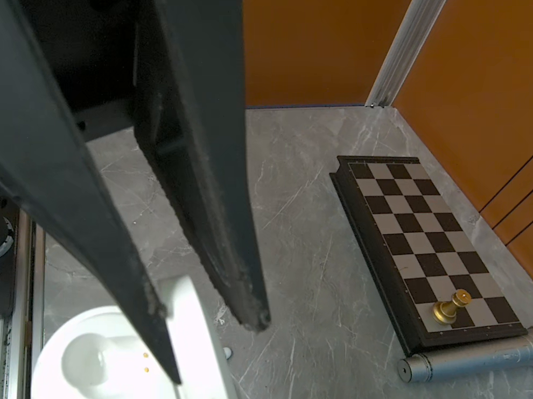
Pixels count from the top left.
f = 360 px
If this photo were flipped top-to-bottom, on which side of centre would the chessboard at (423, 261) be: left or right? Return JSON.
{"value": "right"}
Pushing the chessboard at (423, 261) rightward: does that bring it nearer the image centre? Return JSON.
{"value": "no"}
